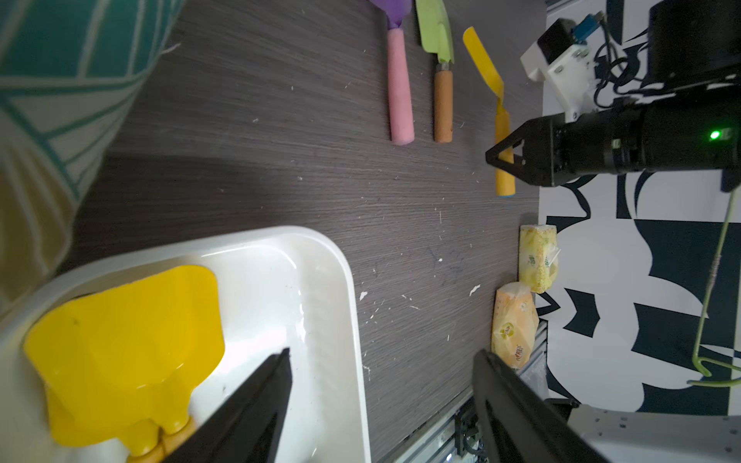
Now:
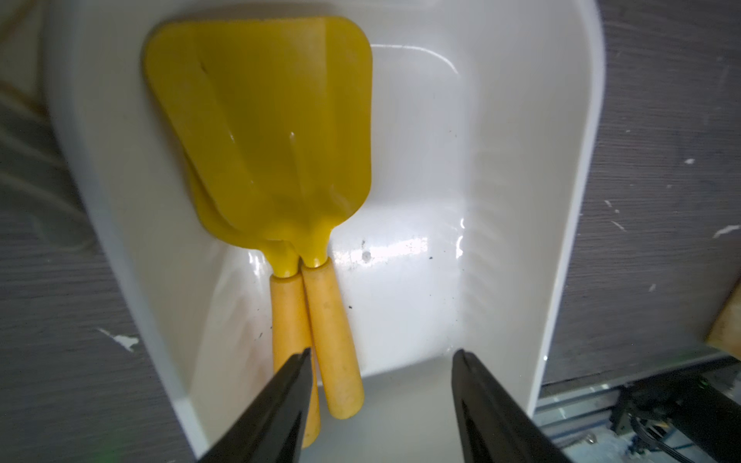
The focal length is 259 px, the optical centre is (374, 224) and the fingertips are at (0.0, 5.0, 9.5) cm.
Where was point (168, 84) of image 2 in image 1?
[46, 346]
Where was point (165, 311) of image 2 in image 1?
out of view
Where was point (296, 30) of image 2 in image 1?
[158, 280]
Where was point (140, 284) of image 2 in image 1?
out of view
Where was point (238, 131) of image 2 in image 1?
[104, 351]
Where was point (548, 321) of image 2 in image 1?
[361, 405]
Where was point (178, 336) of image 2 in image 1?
out of view
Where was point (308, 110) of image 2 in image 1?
[168, 319]
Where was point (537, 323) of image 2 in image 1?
[357, 408]
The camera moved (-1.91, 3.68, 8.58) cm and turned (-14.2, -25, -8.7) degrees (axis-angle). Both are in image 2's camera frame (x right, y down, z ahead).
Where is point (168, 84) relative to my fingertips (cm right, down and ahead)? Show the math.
Same point in image 1: (46, 346)
Lens distortion: small, but non-square pixels can throw off triangulation
Depth by eye ~ 7.9 cm
Right of the camera ~ -6.3 cm
Down from the camera ~ -4.0 cm
Offset = (right, down, depth) - fingertips = (-6.3, -4.0, 7.9) - (0.0, 5.0, 9.5) = (-6.3, -9.0, -1.6) cm
Between the fingers? no
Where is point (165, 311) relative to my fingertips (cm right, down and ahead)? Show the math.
Same point in image 1: out of view, so can't triangulate
Depth by eye ~ 8.4 cm
Right of the camera = (x - centre x) * depth / focal length = (165 - 374) * 8.4 / 259 = -6.8 cm
Down from the camera = (y - centre y) * depth / focal length = (311 - 224) * 8.4 / 259 = 2.8 cm
Offset = (right, down, depth) - fingertips = (-6.8, 2.8, 8.4) - (0.0, 5.0, 9.5) = (-6.8, -2.2, -1.1) cm
Between the fingers? no
